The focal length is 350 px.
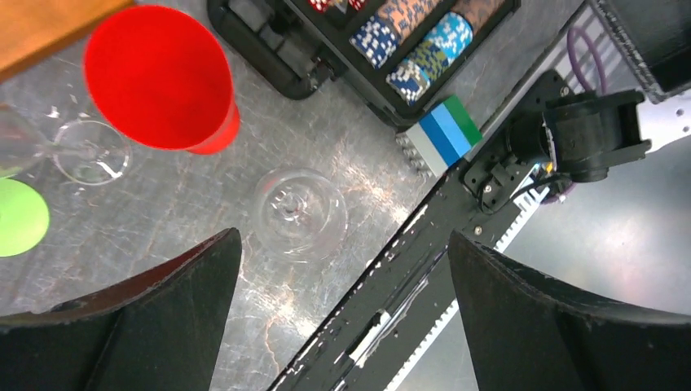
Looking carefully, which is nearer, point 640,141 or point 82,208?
point 640,141

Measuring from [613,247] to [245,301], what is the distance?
1.723 feet

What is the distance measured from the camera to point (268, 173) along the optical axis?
389 millimetres

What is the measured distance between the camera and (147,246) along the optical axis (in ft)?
1.195

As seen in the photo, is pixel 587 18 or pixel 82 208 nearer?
pixel 82 208

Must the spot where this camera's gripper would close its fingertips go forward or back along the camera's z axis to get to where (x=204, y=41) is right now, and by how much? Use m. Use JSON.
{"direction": "forward", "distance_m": 0.072}

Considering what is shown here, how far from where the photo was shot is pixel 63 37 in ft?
1.044

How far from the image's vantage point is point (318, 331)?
1.374 feet

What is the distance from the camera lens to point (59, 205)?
0.342 m

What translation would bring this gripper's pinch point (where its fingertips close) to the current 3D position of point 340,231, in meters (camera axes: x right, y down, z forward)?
(-0.011, 0.023, 0.264)

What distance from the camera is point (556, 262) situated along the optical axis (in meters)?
0.492

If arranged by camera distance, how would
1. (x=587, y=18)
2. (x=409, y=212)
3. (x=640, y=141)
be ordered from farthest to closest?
(x=587, y=18), (x=409, y=212), (x=640, y=141)

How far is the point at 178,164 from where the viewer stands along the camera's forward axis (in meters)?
0.366

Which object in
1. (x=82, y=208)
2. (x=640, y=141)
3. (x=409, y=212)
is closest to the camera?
(x=640, y=141)

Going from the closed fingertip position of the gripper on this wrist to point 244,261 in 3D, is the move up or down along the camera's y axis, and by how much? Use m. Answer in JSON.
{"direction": "down", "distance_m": 0.054}

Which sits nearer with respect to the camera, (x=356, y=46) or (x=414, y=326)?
(x=356, y=46)

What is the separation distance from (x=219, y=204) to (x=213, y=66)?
18.4 cm

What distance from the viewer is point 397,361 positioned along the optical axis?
0.438m

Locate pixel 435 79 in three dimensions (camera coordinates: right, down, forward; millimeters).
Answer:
(89, -123, 369)

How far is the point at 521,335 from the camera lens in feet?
0.286

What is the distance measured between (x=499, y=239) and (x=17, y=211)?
0.531 metres

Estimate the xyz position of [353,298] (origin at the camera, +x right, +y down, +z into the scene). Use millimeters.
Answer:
(2, 122, 422)

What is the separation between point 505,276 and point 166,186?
0.358 meters

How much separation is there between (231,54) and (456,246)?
334 mm

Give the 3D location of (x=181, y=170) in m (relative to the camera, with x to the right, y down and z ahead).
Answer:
(-0.178, -0.027, 0.367)

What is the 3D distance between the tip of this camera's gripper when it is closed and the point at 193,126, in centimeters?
13.9

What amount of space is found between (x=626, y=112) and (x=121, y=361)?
0.410 m
